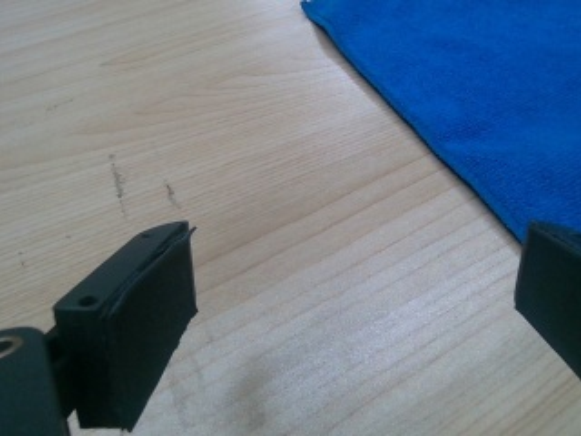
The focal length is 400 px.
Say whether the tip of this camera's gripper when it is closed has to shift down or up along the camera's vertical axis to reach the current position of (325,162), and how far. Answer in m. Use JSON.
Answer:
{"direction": "up", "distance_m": 0.033}

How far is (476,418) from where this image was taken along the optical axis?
0.118 m

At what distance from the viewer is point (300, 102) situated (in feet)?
0.685

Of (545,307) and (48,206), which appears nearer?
(545,307)

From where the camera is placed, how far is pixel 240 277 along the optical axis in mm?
153

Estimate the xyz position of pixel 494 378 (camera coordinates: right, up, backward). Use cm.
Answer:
(6.7, -5.2, -12.4)

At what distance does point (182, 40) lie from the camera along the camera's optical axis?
25.2cm

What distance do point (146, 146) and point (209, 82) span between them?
5.5 cm

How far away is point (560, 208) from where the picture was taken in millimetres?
156

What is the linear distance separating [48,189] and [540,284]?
19.8 centimetres

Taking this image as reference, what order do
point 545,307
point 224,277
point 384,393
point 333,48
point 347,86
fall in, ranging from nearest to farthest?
1. point 545,307
2. point 384,393
3. point 224,277
4. point 347,86
5. point 333,48

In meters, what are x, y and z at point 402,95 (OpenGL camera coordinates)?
(0.059, 0.064, -0.204)

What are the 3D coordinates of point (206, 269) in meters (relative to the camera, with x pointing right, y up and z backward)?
(-0.033, -0.020, -0.156)

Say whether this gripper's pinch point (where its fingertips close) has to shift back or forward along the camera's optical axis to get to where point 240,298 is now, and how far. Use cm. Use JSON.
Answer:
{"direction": "forward", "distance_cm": 3.5}

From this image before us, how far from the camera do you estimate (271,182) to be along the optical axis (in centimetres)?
17.9

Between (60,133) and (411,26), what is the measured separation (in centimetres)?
20.9

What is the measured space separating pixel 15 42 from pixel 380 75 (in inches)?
9.24

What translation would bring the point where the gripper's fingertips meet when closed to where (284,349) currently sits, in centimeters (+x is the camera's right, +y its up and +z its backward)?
(-1.8, -3.8, -2.3)

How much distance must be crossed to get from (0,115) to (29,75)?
0.035 m

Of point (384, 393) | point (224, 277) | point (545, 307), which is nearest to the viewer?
point (545, 307)

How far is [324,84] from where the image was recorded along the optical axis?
21.6cm

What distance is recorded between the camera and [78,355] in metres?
0.066

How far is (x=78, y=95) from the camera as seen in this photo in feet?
0.742

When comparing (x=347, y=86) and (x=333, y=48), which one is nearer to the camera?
(x=347, y=86)

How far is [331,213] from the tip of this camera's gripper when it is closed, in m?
0.055

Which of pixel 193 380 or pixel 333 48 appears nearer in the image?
pixel 193 380

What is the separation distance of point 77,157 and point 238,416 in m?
0.147
